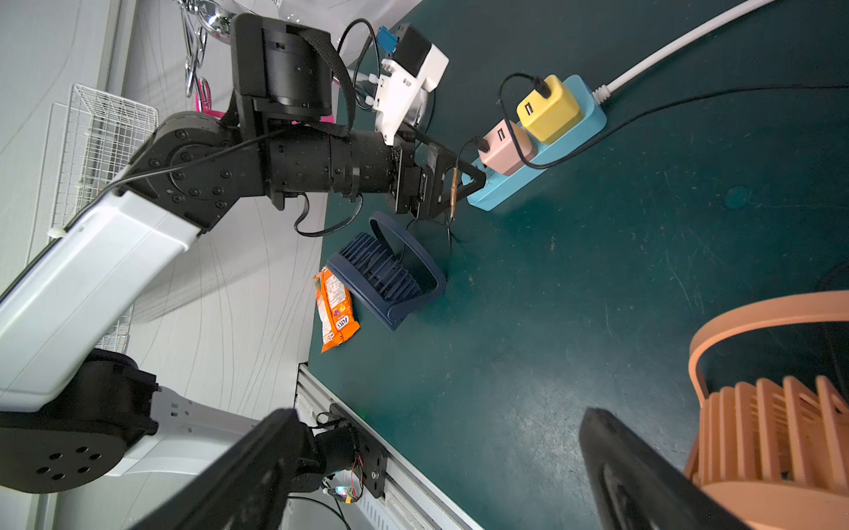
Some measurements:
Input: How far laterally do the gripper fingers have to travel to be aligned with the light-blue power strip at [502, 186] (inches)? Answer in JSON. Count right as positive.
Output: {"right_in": 3.2}
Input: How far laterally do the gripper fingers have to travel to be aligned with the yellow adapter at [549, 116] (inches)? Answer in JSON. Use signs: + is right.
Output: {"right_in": 4.2}
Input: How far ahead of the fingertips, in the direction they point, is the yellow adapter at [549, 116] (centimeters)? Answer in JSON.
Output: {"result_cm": 22.8}
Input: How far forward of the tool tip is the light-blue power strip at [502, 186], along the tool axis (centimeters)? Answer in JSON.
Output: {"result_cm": 27.4}
